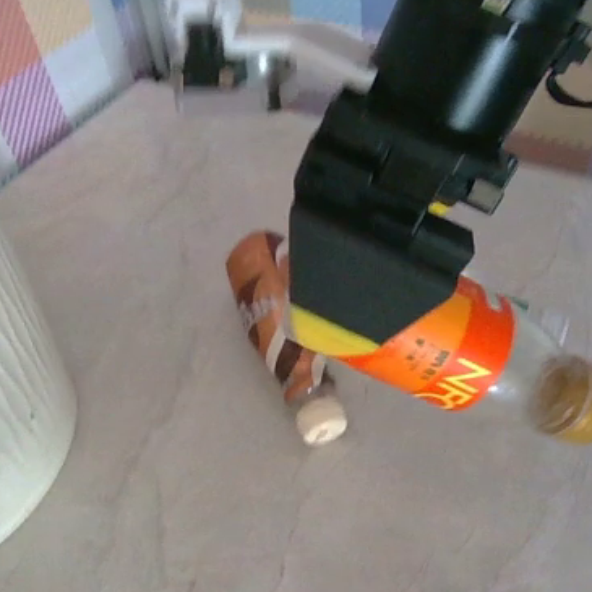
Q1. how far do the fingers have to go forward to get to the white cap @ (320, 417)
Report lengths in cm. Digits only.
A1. 27.1

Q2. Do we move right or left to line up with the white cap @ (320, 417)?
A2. right

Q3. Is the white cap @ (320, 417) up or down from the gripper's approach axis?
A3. down

